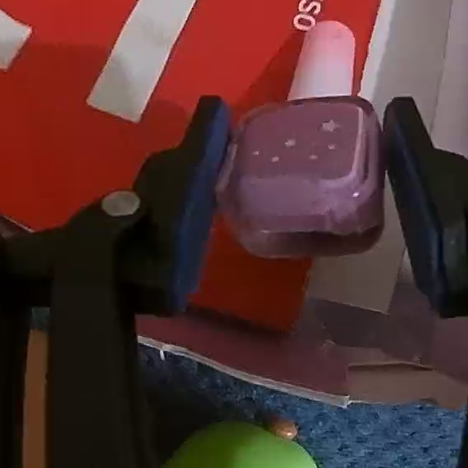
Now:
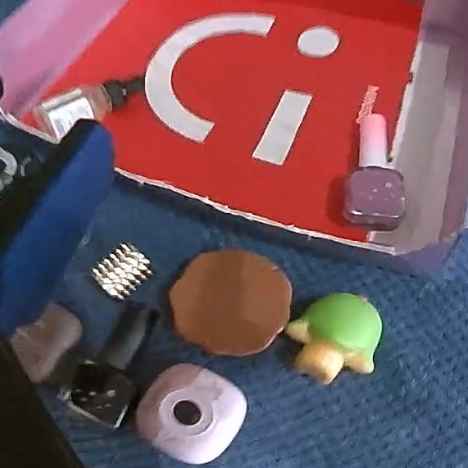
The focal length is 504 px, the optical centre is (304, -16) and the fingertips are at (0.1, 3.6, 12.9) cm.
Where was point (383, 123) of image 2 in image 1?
[346, 39]
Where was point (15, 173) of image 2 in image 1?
out of view
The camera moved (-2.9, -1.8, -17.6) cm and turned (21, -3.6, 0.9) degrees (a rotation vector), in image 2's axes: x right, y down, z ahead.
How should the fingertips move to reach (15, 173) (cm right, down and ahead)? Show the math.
Same point in image 1: out of view, so can't triangulate
Depth: about 25.5 cm
Right of the camera: about -17.6 cm
Down from the camera: about 11.5 cm
From the fingertips = (right, down, depth) - fingertips = (-17.6, 11.5, 25.5) - (0.1, 3.6, 12.9) = (-17.7, 7.9, 12.6) cm
If I closed now, would that point be between the fingertips? no
